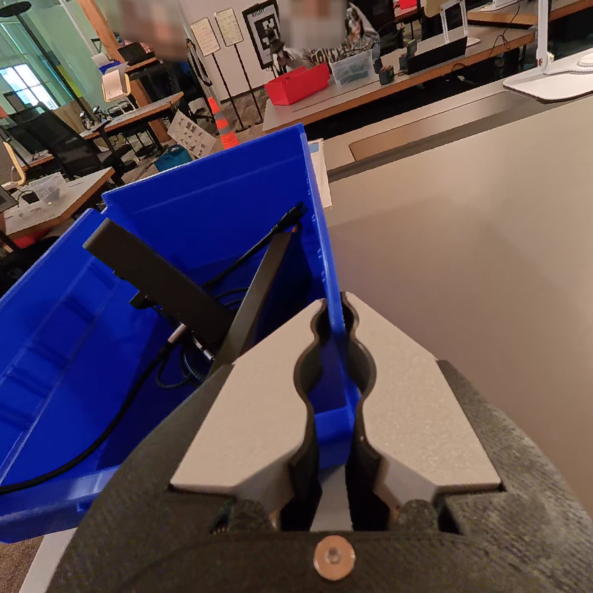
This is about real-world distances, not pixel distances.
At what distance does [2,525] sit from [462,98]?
72.2 cm

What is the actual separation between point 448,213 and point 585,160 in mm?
142

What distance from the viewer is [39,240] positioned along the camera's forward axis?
2001 mm

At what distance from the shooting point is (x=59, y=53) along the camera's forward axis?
18.685 ft

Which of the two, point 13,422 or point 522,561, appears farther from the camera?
point 13,422

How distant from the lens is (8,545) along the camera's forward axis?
125.3 centimetres

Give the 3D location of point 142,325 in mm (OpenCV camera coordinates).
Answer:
(-143, 31, 333)

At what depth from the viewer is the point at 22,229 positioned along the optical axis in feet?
6.071

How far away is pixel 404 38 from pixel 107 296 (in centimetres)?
376.1

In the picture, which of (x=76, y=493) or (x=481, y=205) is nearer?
(x=76, y=493)

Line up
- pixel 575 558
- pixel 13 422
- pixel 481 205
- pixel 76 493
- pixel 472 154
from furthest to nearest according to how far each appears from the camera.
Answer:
pixel 472 154 → pixel 481 205 → pixel 13 422 → pixel 76 493 → pixel 575 558

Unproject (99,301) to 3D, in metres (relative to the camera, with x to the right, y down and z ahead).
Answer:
(-0.163, 0.008, 0.301)

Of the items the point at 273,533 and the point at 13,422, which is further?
the point at 13,422

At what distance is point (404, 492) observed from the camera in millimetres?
60

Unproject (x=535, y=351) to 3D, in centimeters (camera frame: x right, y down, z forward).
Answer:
(14.4, 3.3, 18.1)

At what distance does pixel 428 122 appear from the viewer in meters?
0.530

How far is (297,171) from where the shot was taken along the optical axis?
35.2 centimetres

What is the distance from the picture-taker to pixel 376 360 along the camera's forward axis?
93mm

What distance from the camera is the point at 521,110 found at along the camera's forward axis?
1.467 ft

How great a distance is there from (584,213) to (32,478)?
0.418m

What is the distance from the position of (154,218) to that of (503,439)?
15.17 inches

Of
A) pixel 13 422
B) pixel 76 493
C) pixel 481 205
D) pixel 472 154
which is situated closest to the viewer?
pixel 76 493

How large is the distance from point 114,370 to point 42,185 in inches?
87.44
